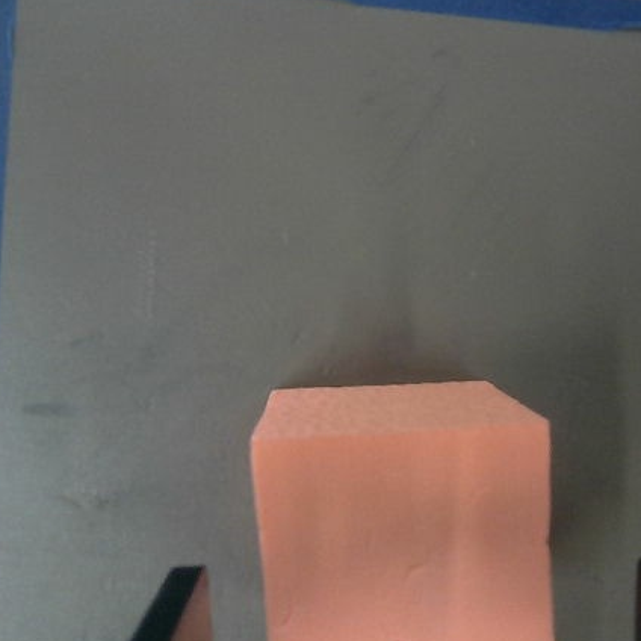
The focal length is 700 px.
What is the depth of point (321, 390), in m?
0.186
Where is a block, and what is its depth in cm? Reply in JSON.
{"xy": [401, 519], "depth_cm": 13.6}
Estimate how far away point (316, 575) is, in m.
0.136
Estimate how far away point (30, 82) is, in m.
0.181
